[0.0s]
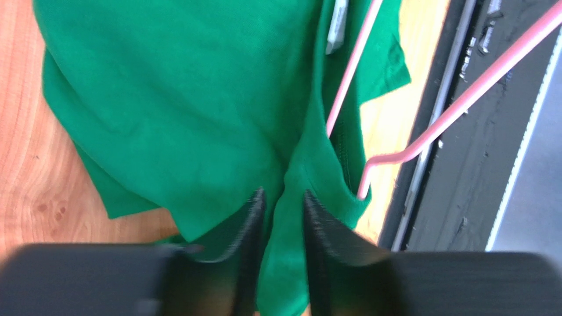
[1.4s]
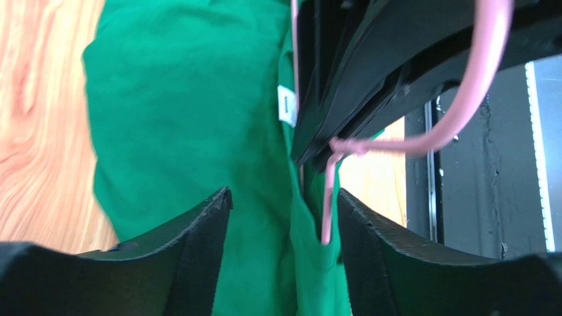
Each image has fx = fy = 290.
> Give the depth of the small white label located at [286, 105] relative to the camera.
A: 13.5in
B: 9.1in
B: 9.1in
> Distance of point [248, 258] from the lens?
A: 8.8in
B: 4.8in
A: 8.8in
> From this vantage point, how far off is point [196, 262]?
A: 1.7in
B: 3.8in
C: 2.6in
B: 3.8in
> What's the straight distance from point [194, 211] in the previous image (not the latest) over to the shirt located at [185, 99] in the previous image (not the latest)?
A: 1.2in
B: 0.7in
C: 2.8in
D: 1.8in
C: 2.8in
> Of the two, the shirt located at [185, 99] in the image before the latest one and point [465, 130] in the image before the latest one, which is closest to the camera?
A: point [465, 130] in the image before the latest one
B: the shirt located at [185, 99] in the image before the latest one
B: the shirt located at [185, 99] in the image before the latest one
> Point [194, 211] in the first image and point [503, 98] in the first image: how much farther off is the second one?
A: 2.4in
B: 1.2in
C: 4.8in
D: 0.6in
C: 4.8in
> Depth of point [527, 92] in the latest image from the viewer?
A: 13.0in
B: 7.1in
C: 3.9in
A: 13.0in
